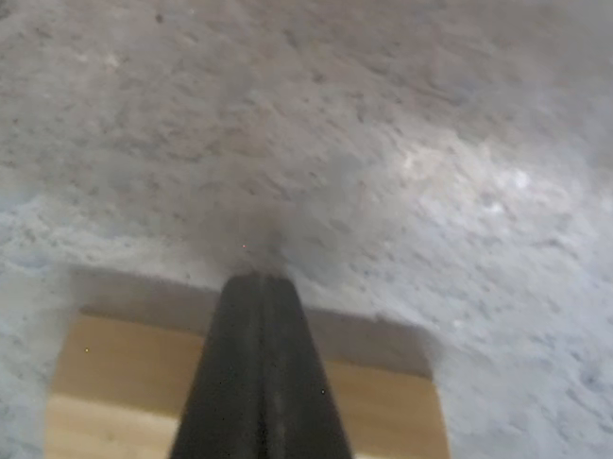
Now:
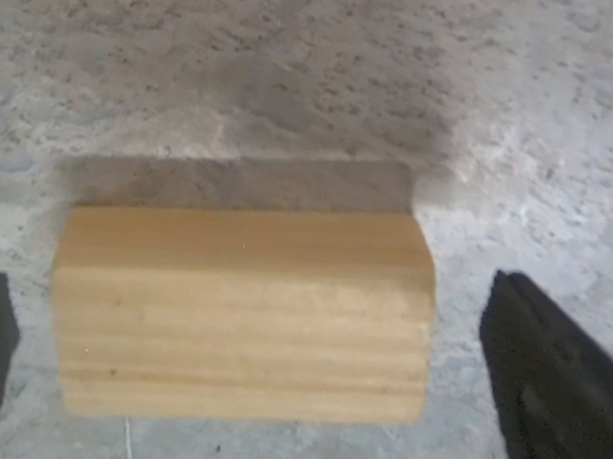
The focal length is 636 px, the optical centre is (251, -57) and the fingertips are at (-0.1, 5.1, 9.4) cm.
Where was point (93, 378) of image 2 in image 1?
out of view
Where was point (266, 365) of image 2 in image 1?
out of view
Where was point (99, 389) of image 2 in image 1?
out of view
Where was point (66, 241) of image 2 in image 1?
[71, 341]
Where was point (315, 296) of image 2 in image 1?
out of view
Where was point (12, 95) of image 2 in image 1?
[34, 196]
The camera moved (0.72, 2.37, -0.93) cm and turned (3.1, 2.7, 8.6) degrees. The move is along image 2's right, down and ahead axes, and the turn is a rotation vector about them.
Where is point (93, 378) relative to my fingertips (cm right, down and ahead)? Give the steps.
In image 1: out of view, so can't triangulate
Depth ≈ 10.3 cm
Right of the camera ≈ -2.5 cm
Down from the camera ≈ 6.6 cm
Offset = (right, down, depth) − fingertips = (-2.5, 6.6, 10.3) − (-0.1, 5.1, 9.4) = (-2.4, 1.5, 0.9) cm
Would the fingertips close on that exact spot? maybe
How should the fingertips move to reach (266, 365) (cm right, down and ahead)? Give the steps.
In image 1: out of view, so can't triangulate
Depth ≈ 10.1 cm
Right of the camera ≈ 0.3 cm
Down from the camera ≈ 6.2 cm
Offset = (right, down, depth) − fingertips = (0.3, 6.2, 10.1) − (-0.1, 5.1, 9.4) = (0.4, 1.1, 0.7) cm
Would the fingertips close on that exact spot? maybe
